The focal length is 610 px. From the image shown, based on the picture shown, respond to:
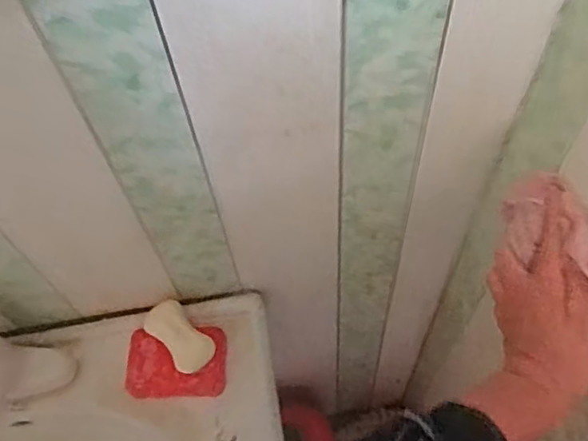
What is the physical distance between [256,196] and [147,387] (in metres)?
0.270

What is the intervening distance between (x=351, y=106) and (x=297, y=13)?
0.115 meters

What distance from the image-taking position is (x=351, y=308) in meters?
0.881

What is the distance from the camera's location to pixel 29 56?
50.5cm

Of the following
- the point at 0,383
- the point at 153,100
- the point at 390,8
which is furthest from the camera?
the point at 0,383

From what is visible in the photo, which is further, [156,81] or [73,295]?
[73,295]

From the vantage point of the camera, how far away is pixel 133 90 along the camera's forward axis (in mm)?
458

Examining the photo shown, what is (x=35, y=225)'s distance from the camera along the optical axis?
0.595m

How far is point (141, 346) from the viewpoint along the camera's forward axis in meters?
0.729

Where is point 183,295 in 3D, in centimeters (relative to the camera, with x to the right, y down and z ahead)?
(-13.5, 9.1, 74.2)

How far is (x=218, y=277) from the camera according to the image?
0.728 m

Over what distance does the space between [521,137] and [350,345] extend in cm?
55.4

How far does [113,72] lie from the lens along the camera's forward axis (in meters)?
0.438

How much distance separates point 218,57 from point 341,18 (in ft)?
0.306

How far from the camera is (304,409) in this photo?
1017 millimetres

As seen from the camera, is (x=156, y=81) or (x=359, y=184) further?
(x=359, y=184)

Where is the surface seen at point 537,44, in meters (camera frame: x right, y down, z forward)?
(0.191, -0.138, 0.477)

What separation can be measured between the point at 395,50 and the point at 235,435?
1.541ft

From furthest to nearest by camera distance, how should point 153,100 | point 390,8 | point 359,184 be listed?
point 359,184, point 153,100, point 390,8

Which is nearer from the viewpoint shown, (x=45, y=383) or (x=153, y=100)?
(x=153, y=100)

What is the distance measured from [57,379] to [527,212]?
55.8 centimetres

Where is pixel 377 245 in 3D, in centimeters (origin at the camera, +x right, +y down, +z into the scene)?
(10.0, 3.0, 73.2)

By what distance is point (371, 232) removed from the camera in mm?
709
